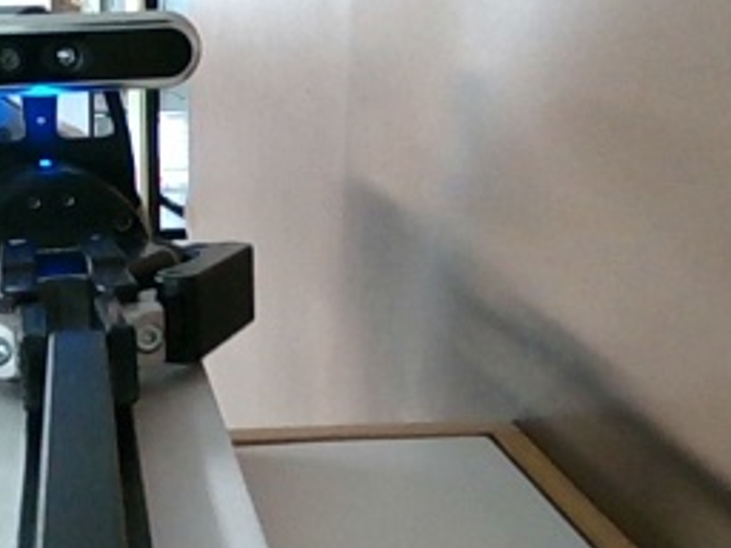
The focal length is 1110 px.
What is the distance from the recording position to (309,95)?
0.748 m

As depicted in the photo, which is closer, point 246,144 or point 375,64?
point 375,64

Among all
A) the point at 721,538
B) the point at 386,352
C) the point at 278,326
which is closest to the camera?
the point at 721,538

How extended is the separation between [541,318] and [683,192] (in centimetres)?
10.2

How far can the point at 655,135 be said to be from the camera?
0.339m

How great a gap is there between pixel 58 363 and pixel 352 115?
440mm

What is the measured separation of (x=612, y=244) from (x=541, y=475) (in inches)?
3.52

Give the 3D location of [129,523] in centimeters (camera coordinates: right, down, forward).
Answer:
(-4.7, 5.0, 21.5)

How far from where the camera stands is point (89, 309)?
276mm

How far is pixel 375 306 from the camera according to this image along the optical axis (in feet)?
2.026

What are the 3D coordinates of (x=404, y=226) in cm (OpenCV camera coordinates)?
(1.7, -2.3, 56.3)

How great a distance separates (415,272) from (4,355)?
0.299m

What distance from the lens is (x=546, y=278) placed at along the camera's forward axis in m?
0.410

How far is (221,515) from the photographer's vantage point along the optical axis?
0.228 meters

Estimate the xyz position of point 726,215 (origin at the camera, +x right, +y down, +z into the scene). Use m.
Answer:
(0.092, -0.015, 0.307)

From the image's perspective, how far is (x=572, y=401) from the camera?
394 mm

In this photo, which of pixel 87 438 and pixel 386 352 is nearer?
pixel 87 438

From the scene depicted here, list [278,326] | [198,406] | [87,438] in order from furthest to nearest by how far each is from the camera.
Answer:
[278,326], [198,406], [87,438]

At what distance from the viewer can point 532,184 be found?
0.418m

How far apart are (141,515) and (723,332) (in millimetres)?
168

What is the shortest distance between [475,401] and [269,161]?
466mm

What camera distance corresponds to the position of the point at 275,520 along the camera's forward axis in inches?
14.33

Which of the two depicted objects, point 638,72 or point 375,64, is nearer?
point 638,72
